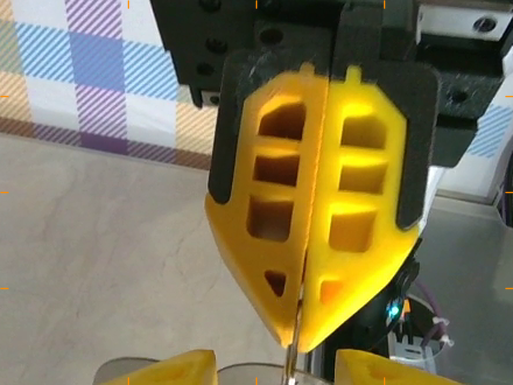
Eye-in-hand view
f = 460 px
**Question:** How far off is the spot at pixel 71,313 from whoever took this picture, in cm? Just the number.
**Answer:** 48.9

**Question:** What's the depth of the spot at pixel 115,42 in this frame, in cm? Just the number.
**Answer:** 73.2

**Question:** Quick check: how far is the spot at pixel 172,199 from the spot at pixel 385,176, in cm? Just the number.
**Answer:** 58.8

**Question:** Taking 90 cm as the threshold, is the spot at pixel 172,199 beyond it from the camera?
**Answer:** no

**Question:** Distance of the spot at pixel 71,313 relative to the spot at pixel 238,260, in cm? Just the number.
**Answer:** 44.4

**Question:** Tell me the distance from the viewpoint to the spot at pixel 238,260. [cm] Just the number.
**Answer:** 10.5

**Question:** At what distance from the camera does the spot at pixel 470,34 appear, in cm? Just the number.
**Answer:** 12.9

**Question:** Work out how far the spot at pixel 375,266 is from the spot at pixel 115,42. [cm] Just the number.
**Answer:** 72.3

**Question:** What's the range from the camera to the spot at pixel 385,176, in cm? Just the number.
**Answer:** 10.5

